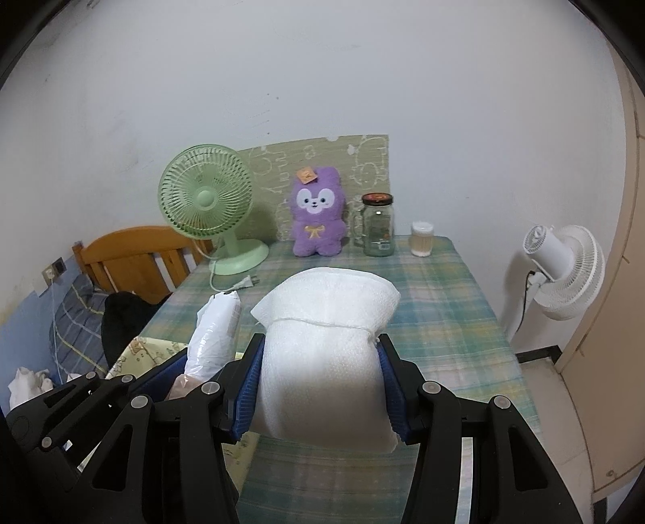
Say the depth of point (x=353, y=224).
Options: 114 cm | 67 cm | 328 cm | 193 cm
67 cm
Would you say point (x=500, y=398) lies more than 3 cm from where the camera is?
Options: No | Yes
Yes
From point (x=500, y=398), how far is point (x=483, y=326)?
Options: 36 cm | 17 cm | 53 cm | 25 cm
36 cm
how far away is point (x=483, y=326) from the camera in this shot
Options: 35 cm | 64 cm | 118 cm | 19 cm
35 cm
